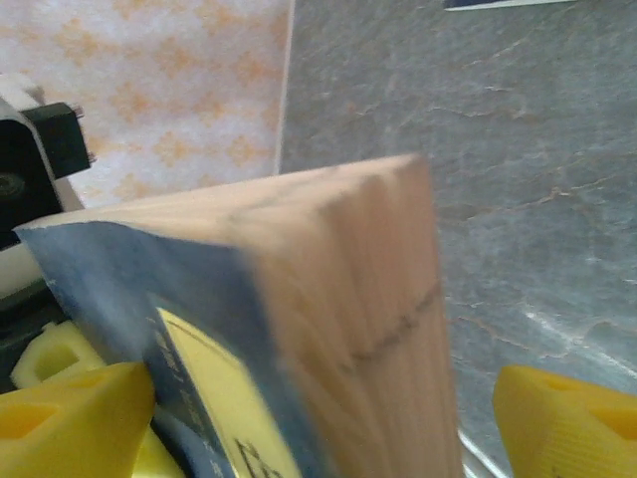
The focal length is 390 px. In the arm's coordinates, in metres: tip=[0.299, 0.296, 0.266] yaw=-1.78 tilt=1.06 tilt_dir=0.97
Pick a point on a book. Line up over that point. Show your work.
Book: at (277, 301)
Where the gripper would land: (324, 382)
Error right in the image ≈ 0.034 m, ignoring height (the point only appears left of the landing spot because of the viewpoint)
Error up in the image ≈ 0.032 m
Image right, in the arm's axes = (cos(yaw), sin(yaw)) = (cos(-1.78), sin(-1.78)) = (-0.208, -0.978)
Image up, in the arm's axes = (-sin(yaw), cos(yaw)) = (0.978, -0.208)
Move = error right · image right + error up · image up = 0.034 · (-0.208, -0.978) + 0.032 · (0.978, -0.208) = (0.024, -0.040) m
Goal = tip + move = (0.299, 0.296) + (0.024, -0.040) = (0.323, 0.256) m
Distance to move = √(0.024² + (-0.040)²) = 0.047 m
Lined up already (within 0.02 m)? 0.047 ≥ 0.02, so no
